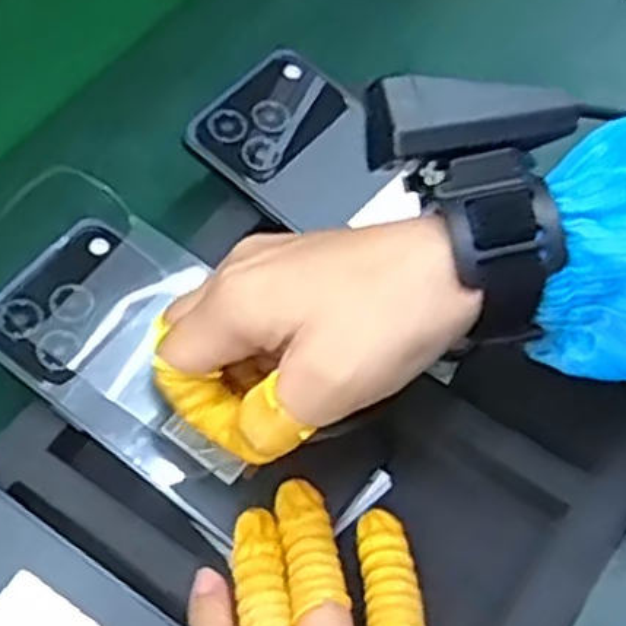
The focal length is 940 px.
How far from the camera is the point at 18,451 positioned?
1.190 feet

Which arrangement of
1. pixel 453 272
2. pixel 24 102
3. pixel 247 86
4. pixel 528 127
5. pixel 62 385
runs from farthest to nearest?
pixel 24 102, pixel 247 86, pixel 62 385, pixel 528 127, pixel 453 272

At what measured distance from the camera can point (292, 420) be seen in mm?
294

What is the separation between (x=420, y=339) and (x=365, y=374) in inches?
0.83

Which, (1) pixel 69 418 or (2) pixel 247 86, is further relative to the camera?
(2) pixel 247 86

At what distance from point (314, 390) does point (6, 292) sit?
0.497ft

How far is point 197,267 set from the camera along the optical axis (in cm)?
39.8

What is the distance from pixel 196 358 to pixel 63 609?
4.09 inches

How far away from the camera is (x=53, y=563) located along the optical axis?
0.332 meters

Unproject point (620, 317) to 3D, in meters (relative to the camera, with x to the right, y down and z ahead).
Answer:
(0.100, 0.002, 0.306)

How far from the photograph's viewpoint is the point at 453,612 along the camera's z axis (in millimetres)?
355

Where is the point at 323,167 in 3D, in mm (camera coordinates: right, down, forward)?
(4, -63, 426)

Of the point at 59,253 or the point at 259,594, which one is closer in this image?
the point at 259,594

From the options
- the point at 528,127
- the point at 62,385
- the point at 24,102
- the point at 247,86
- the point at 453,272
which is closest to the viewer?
the point at 453,272

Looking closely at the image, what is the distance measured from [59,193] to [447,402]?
180mm

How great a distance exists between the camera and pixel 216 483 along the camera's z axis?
355 mm

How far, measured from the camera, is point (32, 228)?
38.7 cm

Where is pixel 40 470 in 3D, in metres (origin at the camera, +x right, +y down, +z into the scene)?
(-0.105, 0.061, 0.356)

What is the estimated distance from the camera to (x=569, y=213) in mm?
305

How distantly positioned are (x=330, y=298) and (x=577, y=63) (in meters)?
0.305

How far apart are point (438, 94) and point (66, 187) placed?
6.33 inches

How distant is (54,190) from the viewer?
39.5cm
